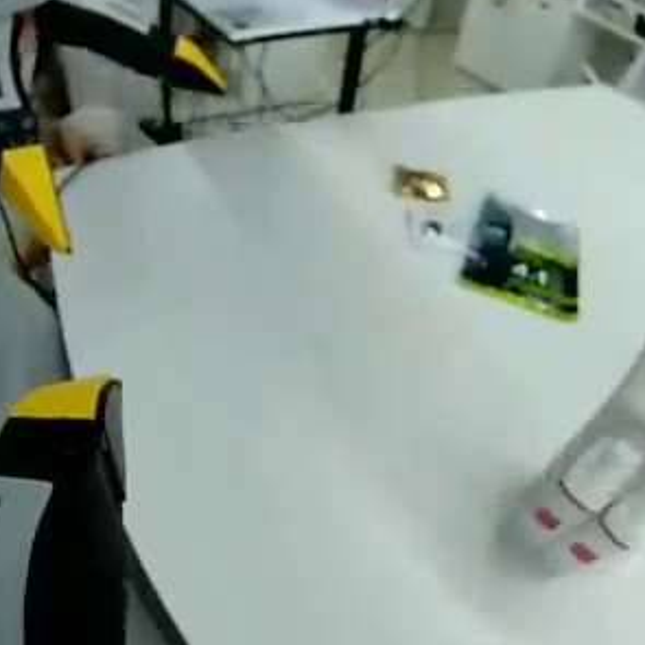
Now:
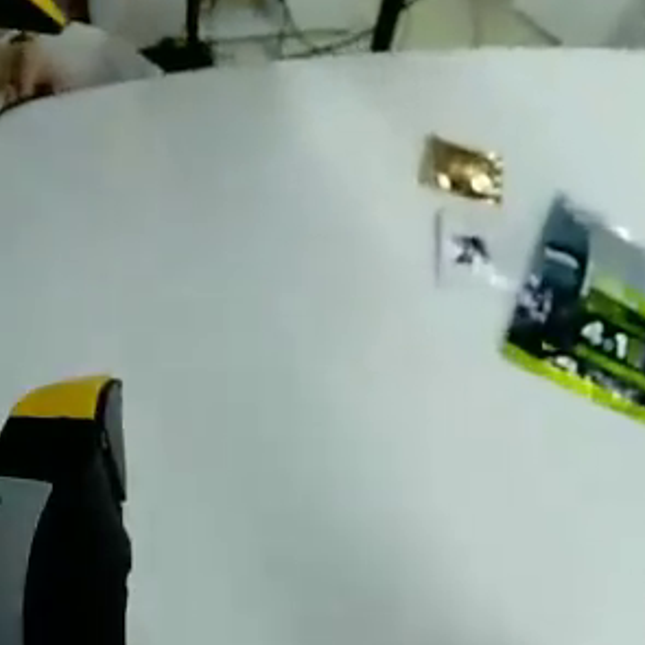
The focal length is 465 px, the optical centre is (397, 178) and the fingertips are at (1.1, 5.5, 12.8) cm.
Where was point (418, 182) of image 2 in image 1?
[391, 194]
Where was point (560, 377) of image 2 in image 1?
[505, 296]
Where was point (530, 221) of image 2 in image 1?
[470, 210]
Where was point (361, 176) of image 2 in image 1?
[354, 193]
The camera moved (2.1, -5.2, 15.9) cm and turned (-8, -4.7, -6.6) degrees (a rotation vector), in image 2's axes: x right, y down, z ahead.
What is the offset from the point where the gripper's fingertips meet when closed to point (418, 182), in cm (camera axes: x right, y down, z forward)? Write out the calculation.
Same point in image 1: (391, 194)
Lens distortion: small
Without the rotation = (391, 194) rotated by (8, 4.7, 6.6) degrees = (431, 130)
Parallax in y = 130 - 182 = -52 px
Pixels from centre = 130 - 178 = -48 px
Depth = (focal length × move down - pixels from centre × move ahead) / parallax = (465 × (-5.2) - (-48) × 15.9) / (-52) = (-2418 - (-763.2)) / (-52) = -1654.8 / (-52) = 31.8 cm
Right of the camera = (x - centre x) × depth / focal length = (418 - 397) × 31.8 / 465 = 1.4 cm
Down from the camera = (y - centre y) × depth / focal length = (182 - 178) × 31.8 / 465 = 0.3 cm
From the fingertips = (right, down, depth) - fingertips = (1.4, 0.3, 31.8) - (1.1, 5.5, 12.8) = (0.3, -5.2, 19.0) cm
Would closing now pinch that exact spot? no
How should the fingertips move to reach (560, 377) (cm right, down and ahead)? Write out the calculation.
Same point in image 1: (505, 296)
Lens distortion: too large to triangulate
Depth ≈ 23.4 cm
Right of the camera ≈ 9.3 cm
Down from the camera ≈ 11.3 cm
From the fingertips = (right, down, depth) - fingertips = (9.3, 11.3, 23.4) - (1.1, 5.5, 12.8) = (8.2, 5.8, 10.6) cm
Would closing now pinch that exact spot? no
